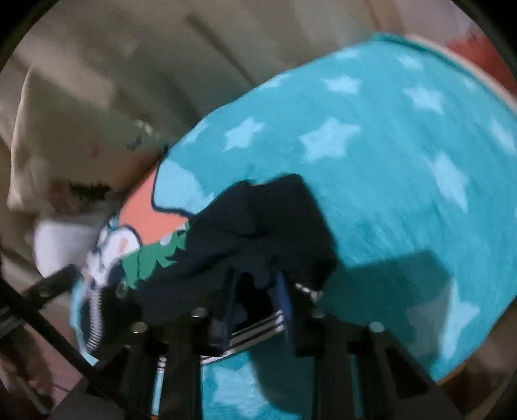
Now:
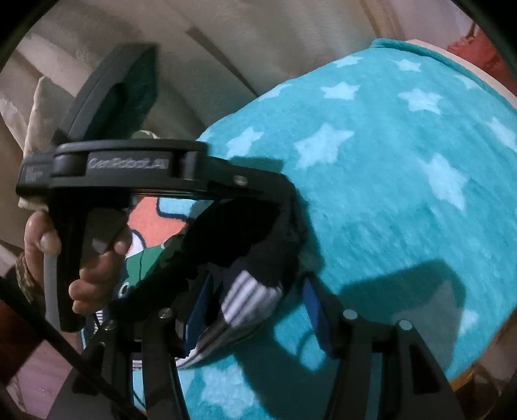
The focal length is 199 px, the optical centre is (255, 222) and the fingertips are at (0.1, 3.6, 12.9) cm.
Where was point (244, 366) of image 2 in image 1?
[259, 365]
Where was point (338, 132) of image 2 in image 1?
[344, 126]
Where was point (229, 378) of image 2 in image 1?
[244, 377]
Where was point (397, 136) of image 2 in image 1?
[403, 133]
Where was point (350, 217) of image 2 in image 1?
[363, 214]
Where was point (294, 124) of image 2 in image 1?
[297, 116]
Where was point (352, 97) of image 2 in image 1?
[355, 91]
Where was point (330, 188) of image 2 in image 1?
[340, 184]
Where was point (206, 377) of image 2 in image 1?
[218, 378]
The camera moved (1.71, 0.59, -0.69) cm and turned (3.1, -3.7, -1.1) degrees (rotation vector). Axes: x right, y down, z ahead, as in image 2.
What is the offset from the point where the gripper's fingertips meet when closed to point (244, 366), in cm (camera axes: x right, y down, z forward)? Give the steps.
Match in image 1: (259, 365)
Lens distortion: too large to triangulate
Depth ≈ 11.7 cm
Right of the camera ≈ -0.8 cm
Down from the camera ≈ 10.6 cm
From the fingertips = (right, down, depth) - fingertips = (-0.8, 10.6, 11.7) - (0.1, 3.6, 12.9) = (-0.9, 7.0, -1.2) cm
Between the fingers? no
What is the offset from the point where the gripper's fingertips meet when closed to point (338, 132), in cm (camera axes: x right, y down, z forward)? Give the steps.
Match in image 1: (344, 126)
Lens distortion: too large to triangulate
Depth ≈ 16.5 cm
Right of the camera ≈ 7.9 cm
Down from the camera ≈ -8.6 cm
From the fingertips = (right, down, depth) - fingertips = (7.9, -8.6, 16.5) - (0.1, 3.6, 12.9) = (7.8, -12.2, 3.6) cm
Between the fingers? no
